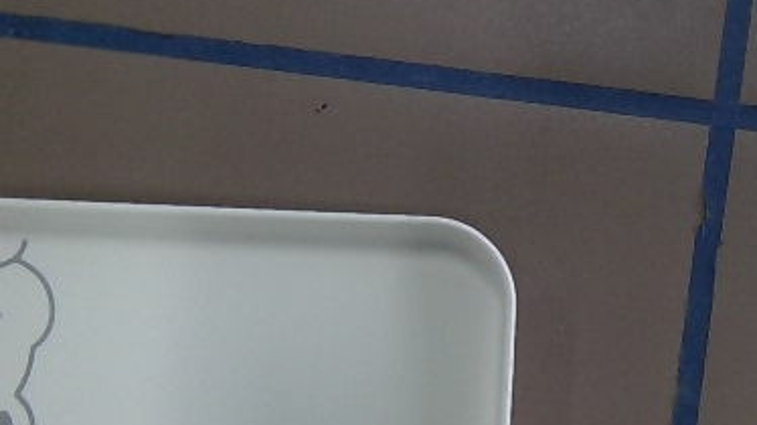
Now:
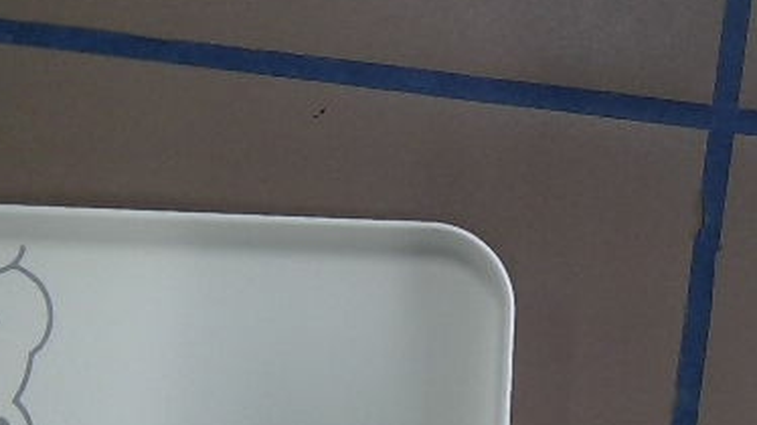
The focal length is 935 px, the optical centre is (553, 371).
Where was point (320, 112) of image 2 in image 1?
[322, 107]
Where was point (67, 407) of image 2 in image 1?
[69, 401]
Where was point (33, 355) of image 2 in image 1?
[34, 349]
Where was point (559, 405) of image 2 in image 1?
[560, 400]
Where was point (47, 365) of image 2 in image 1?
[49, 359]
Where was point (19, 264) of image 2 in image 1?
[21, 257]
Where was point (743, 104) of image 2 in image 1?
[745, 99]
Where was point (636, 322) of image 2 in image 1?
[637, 318]
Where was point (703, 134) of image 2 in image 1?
[704, 130]
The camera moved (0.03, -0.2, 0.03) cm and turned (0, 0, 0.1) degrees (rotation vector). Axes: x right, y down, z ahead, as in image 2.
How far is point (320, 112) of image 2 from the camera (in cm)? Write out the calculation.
Same point in image 1: (322, 107)
Lens distortion: small
Without the rotation = (322, 107) rotated by (0, 0, -0.1) degrees = (322, 107)
Parallax in y = 107 - 112 = -5 px, too small to triangulate
Depth: about 37.4 cm
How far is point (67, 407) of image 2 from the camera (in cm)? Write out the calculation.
Same point in image 1: (69, 401)
Lens distortion: small
Without the rotation = (69, 401) rotated by (0, 0, -0.1) degrees = (69, 402)
Parallax in y = 402 - 407 = -5 px, too small to triangulate
Depth: about 36.8 cm
